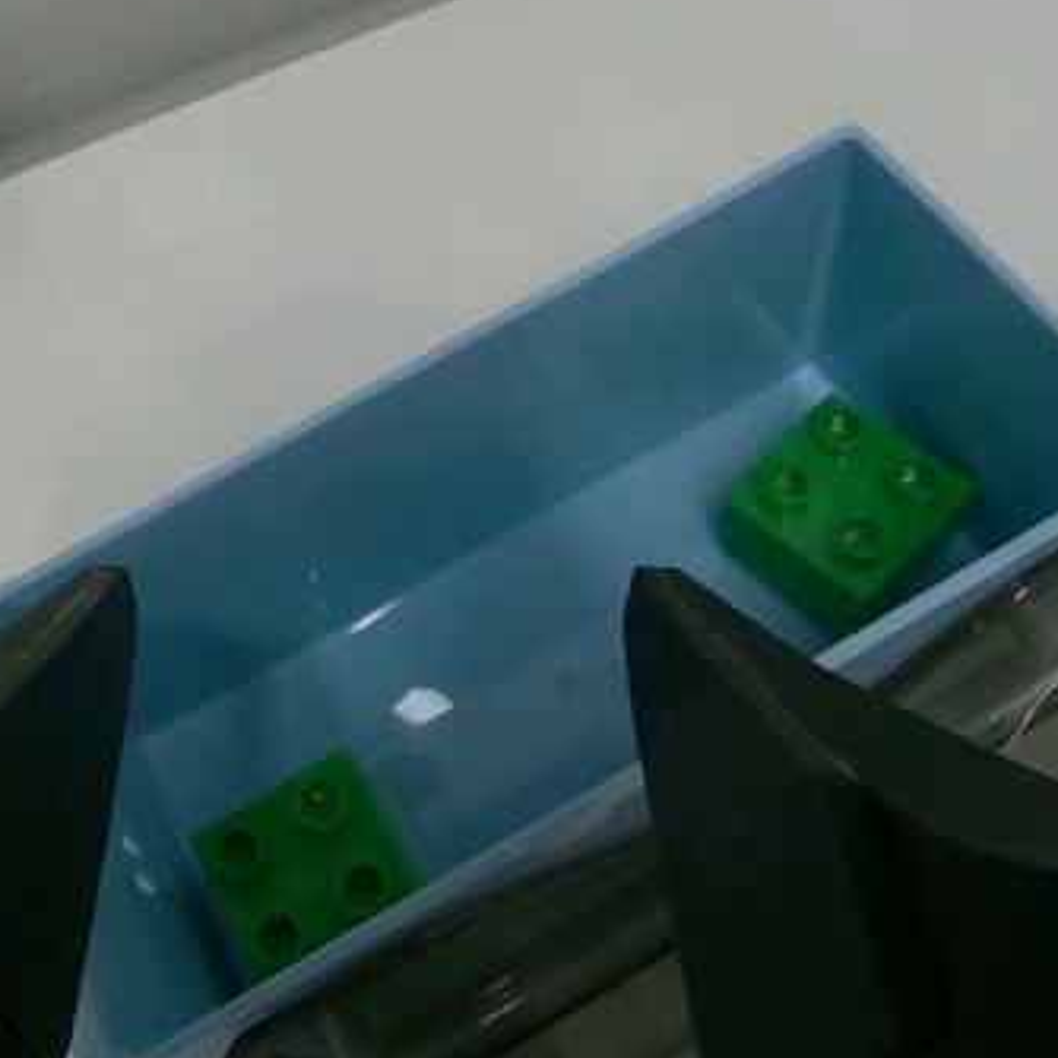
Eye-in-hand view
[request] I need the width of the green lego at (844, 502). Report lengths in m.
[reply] 0.032
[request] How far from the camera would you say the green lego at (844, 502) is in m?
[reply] 0.222
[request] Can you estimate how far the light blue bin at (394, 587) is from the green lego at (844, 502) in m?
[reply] 0.086
